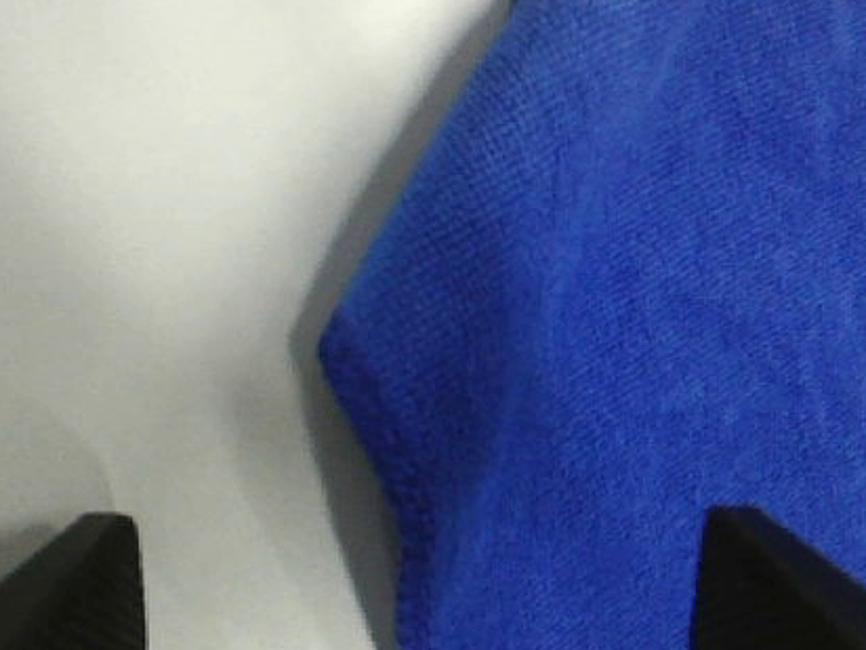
Centering the claw on the royal-blue plush towel seen at 738,238 means moving it 6 cm right and 2 cm up.
Moving straight along its axis, the tool tip reaches the level of the royal-blue plush towel seen at 738,238 after 7 cm.
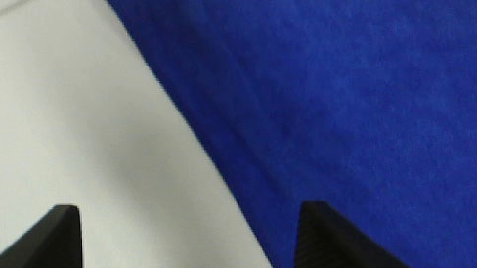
Centering the claw on the royal-blue plush towel seen at 320,34 means moving it 9 cm right and 1 cm up.
Moving straight along its axis, the tool tip reaches the level of the royal-blue plush towel seen at 320,34 after 19 cm.
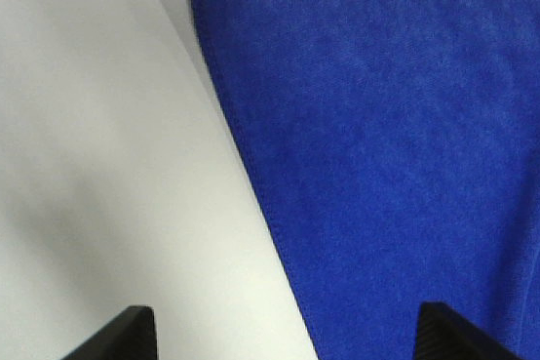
Centering the claw on the royal-blue plush towel seen at 417,137 means moving it 8 cm right and 2 cm up.
Moving straight along its axis, the tool tip reaches the level of the royal-blue plush towel seen at 417,137 after 16 cm.
